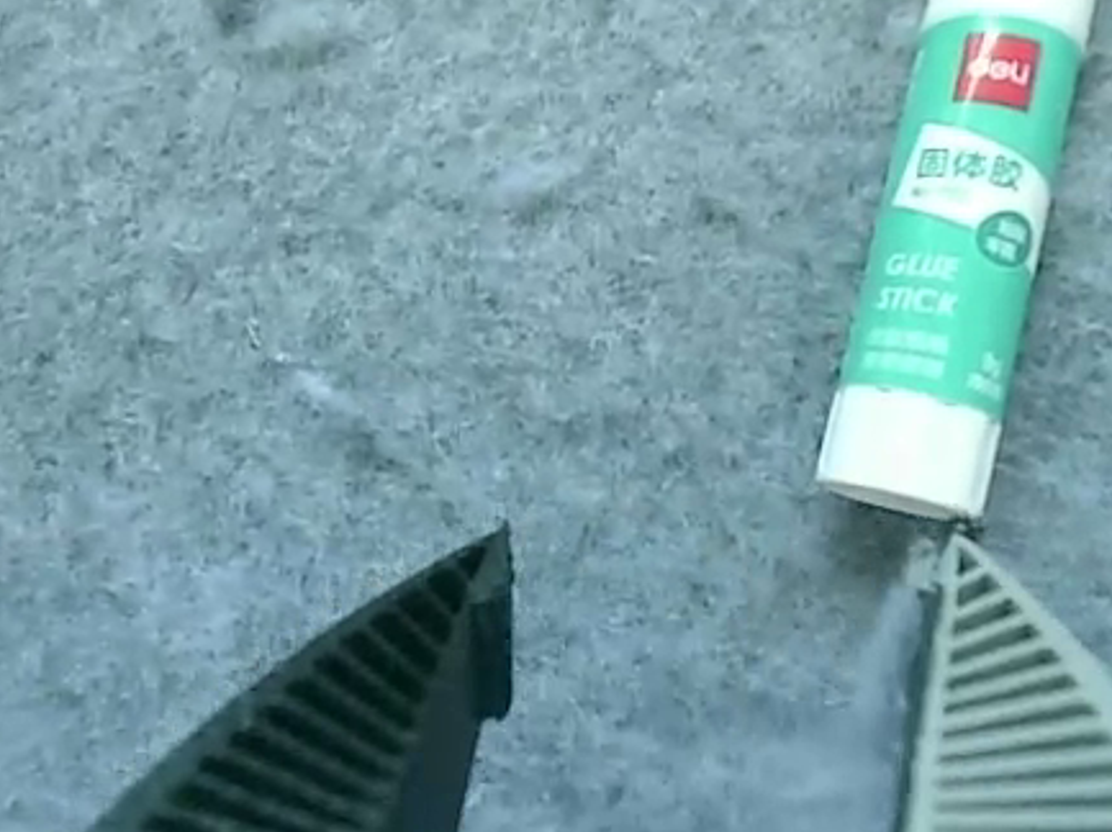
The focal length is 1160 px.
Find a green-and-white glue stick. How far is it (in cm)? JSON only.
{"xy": [915, 422], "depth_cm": 13.4}
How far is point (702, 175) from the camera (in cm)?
16.6
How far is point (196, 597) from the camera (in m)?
0.17
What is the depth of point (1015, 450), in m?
0.15
